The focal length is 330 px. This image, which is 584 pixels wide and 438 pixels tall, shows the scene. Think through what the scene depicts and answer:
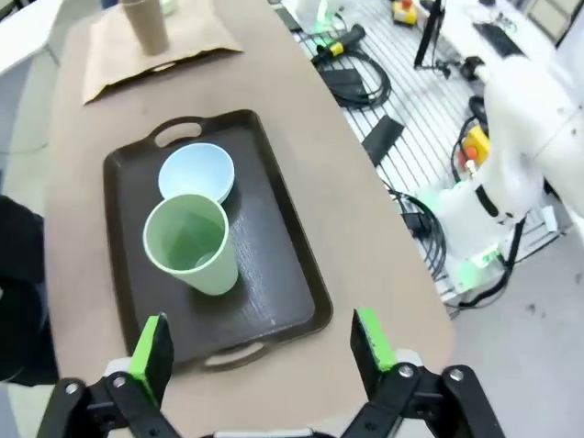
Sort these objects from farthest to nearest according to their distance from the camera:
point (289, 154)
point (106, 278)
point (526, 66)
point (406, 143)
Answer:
point (406, 143) → point (289, 154) → point (106, 278) → point (526, 66)

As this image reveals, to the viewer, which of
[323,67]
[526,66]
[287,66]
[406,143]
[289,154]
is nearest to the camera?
[526,66]

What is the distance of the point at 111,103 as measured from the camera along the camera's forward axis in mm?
611

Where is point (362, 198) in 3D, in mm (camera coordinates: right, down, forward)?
(112, -32, 525)

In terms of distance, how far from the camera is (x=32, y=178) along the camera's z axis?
64.10 inches

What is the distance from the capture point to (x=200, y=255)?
45.4cm

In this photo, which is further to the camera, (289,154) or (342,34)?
(342,34)

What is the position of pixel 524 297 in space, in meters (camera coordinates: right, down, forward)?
(1.116, 0.366, 1.292)

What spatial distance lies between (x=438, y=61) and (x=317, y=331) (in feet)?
2.675

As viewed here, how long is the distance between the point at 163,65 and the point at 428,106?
0.665 meters

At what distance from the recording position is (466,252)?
59.4 centimetres

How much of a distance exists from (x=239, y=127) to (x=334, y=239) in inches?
10.31

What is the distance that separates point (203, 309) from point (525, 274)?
156.2 cm

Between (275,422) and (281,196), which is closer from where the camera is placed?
(275,422)

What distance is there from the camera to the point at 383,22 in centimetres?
97.2

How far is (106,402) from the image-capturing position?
0.268ft

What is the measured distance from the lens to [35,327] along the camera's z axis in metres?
0.428

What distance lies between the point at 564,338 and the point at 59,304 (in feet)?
6.453

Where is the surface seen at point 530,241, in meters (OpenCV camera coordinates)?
(0.568, 0.049, 0.652)

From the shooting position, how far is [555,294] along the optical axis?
4.239 feet

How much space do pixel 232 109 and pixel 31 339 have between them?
0.557 m

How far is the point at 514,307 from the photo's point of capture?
50.16 inches

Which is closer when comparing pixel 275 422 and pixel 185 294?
pixel 275 422
